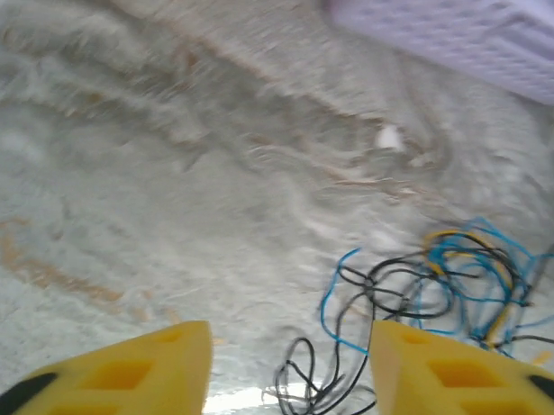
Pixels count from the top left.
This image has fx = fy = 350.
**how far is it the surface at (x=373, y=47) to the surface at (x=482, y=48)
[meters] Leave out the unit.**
0.067

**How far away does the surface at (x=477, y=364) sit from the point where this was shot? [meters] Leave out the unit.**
0.068

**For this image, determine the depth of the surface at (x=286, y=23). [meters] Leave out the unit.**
0.204

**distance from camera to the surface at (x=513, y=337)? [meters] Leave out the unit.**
0.277

